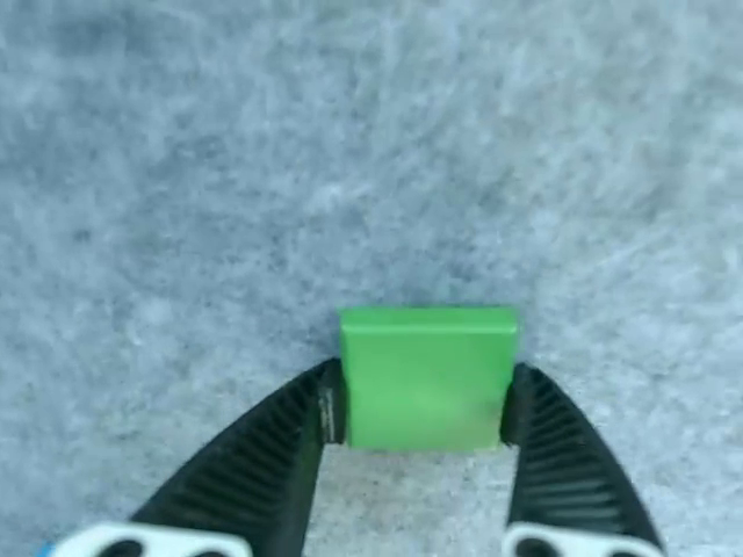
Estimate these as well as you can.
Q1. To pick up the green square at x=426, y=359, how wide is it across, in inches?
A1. Approx. 1.3 in

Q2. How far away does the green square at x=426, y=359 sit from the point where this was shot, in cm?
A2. Approx. 10.4 cm

